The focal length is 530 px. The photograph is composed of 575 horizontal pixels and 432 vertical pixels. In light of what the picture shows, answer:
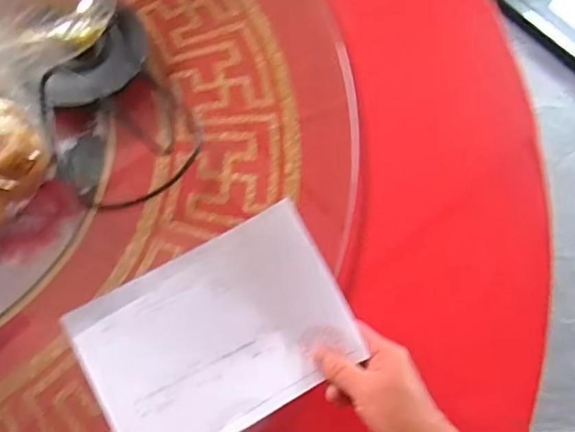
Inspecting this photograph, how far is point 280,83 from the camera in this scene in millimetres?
622

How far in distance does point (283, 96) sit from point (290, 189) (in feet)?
0.39

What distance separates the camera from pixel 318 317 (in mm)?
430

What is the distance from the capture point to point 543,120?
1712mm

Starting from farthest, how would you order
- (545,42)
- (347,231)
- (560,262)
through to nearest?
1. (545,42)
2. (560,262)
3. (347,231)

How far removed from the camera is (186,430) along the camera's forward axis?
39.4 cm

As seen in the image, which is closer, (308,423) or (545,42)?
(308,423)

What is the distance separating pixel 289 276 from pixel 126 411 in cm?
16.6

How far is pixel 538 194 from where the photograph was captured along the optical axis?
1.942 feet

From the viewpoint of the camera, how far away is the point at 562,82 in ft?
5.55

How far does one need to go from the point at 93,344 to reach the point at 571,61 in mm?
1754

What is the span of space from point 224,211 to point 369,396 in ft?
0.83

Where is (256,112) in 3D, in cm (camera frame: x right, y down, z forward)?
(-3.6, -11.5, 60.7)

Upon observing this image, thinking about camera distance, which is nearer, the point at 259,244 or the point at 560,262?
the point at 259,244

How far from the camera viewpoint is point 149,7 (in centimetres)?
66.0

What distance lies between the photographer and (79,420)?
0.46 metres

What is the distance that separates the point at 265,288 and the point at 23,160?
254 mm

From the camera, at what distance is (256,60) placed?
63.5 cm

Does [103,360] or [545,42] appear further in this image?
[545,42]

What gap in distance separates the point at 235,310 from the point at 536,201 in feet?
1.19

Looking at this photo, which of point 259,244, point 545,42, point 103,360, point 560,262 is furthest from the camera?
point 545,42

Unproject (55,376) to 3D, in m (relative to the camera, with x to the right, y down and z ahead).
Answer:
(-0.217, 0.150, 0.475)

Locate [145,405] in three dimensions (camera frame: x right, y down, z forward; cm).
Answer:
(-11.0, 14.7, 39.3)
